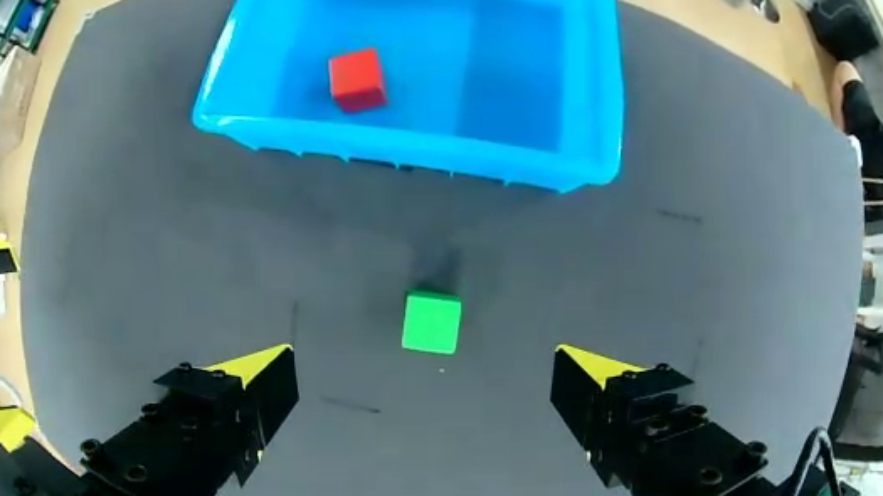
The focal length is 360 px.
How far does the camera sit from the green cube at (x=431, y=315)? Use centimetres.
18.9 cm
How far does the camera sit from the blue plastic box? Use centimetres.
22.9 cm
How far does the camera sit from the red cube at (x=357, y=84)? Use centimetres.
19.8 cm
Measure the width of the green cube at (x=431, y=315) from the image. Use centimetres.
2.9 cm
